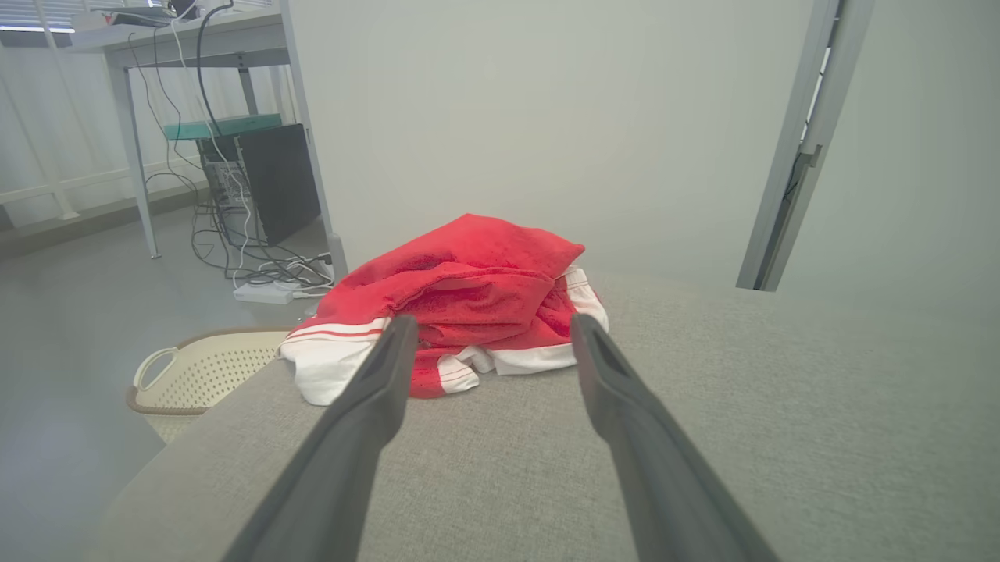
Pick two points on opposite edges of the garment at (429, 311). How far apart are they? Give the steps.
Real size ~ 26.3 cm
Opposite edges: (280, 348), (585, 274)
Apparent size = sqrt((585 - 280)**2 + (348 - 274)**2) = 314 px
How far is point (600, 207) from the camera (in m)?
0.734
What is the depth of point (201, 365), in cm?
69.1
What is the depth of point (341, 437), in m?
0.068
